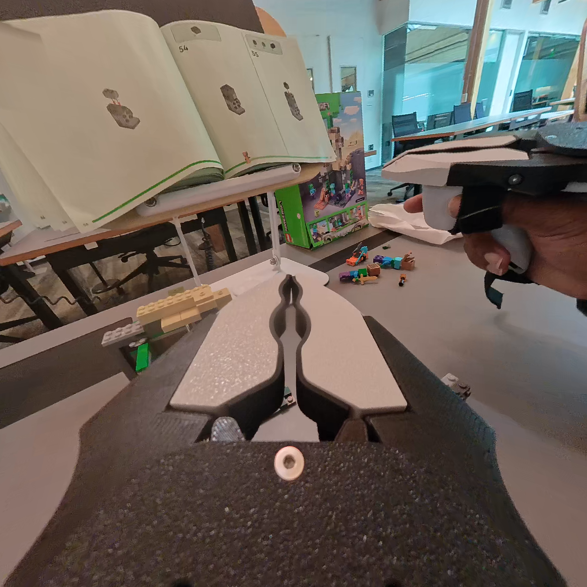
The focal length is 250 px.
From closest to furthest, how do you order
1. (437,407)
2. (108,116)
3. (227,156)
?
(437,407), (108,116), (227,156)

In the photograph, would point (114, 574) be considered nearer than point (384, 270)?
Yes

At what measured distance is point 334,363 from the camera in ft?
0.25

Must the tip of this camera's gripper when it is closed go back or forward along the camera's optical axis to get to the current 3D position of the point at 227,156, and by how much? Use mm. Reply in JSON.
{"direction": "forward", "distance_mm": 154}

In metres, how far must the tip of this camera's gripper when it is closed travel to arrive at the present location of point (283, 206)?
0.43

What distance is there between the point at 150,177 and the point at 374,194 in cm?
423.2

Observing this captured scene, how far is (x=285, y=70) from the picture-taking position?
348mm

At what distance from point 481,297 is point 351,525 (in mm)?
352

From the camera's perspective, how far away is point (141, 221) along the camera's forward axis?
27.7 centimetres

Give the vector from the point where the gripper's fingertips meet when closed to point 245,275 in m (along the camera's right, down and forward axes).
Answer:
(-0.087, -0.023, 0.314)

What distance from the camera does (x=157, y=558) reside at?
0.124ft

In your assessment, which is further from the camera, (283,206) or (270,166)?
(283,206)

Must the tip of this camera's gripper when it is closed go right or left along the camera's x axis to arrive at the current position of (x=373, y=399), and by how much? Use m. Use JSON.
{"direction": "right", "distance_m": 0.023}

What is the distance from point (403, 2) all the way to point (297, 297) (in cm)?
675.3

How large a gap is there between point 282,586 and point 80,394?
343mm

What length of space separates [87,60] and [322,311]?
337 mm

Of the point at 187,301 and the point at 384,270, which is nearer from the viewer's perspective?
the point at 187,301

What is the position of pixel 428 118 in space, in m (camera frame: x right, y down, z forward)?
(2.657, -3.459, 4.858)

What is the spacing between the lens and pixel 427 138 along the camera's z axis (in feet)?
9.21

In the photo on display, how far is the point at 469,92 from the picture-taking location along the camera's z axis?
4058 mm

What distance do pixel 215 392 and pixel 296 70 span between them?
461 millimetres

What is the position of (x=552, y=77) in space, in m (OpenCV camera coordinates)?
(5.155, -4.298, 4.900)

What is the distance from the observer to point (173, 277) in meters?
2.27

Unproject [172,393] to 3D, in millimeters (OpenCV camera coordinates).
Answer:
(-32, 27, 66)

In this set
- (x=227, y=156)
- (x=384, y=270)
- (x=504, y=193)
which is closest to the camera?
(x=504, y=193)

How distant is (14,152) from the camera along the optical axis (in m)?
0.22

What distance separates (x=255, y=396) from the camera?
0.07 meters
